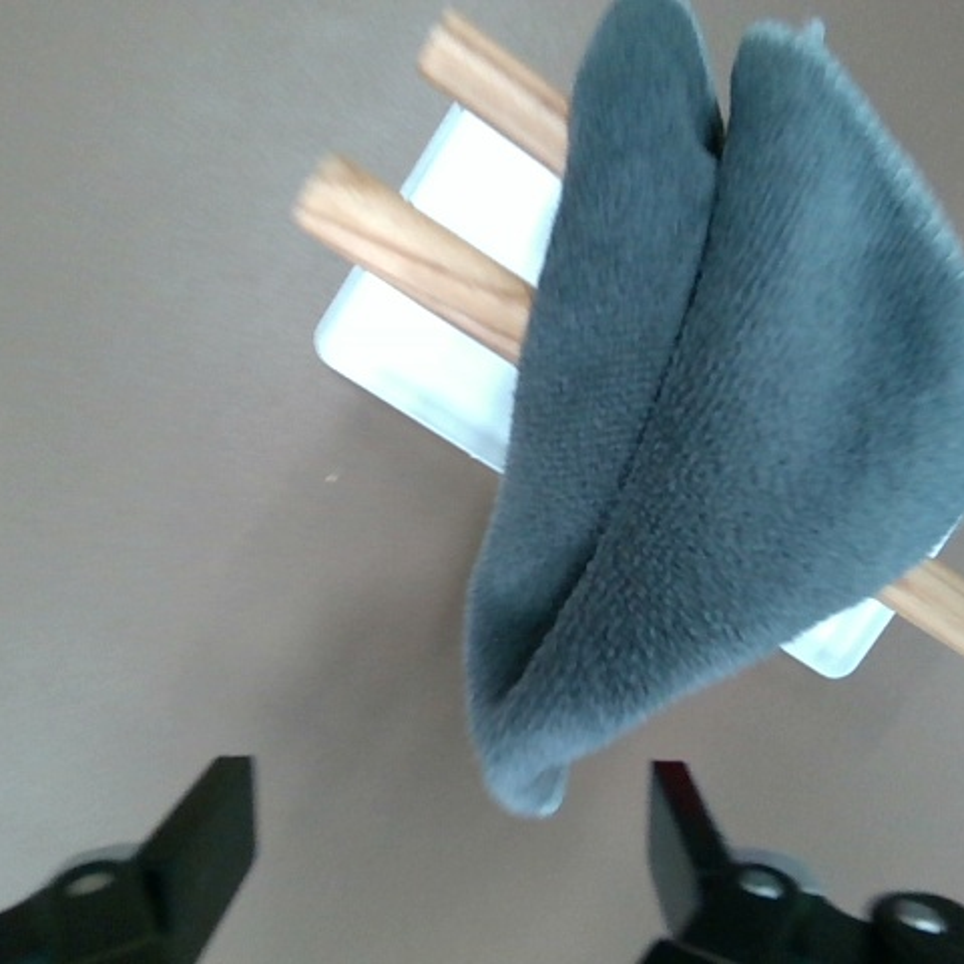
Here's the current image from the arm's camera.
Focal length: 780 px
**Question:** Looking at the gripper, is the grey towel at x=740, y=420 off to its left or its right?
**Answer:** right

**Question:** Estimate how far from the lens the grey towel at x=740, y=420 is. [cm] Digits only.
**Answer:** 12.1

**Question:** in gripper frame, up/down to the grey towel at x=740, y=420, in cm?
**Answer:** 7.7 up

